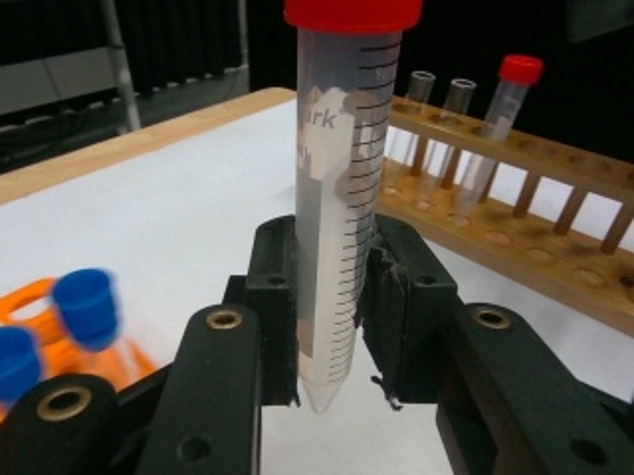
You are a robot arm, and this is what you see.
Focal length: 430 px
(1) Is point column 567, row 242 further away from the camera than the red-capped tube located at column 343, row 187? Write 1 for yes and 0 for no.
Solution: 1
